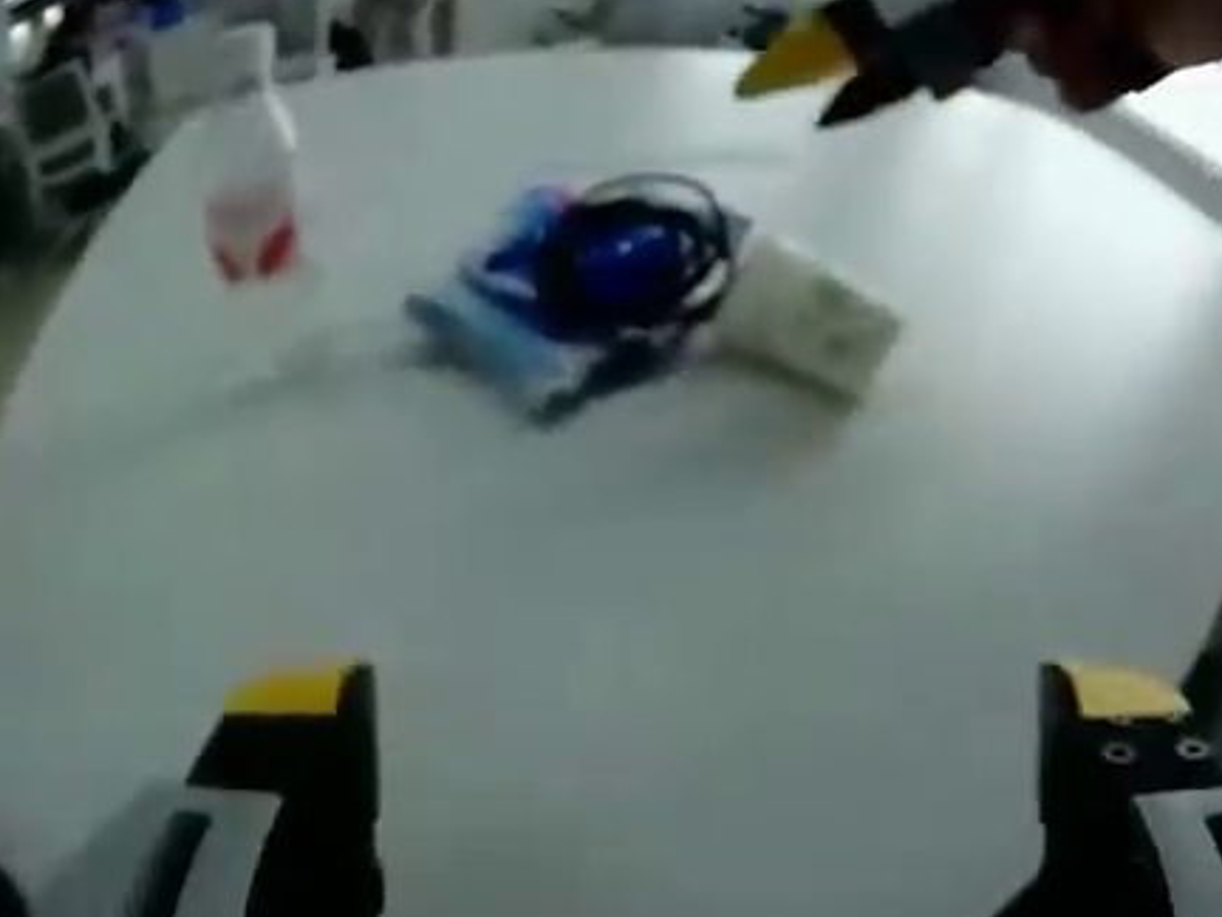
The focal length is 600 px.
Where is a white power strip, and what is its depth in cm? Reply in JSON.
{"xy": [793, 312], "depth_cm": 28.4}
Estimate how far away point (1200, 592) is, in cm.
24.8
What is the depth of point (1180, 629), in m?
0.23
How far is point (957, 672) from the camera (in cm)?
20.6
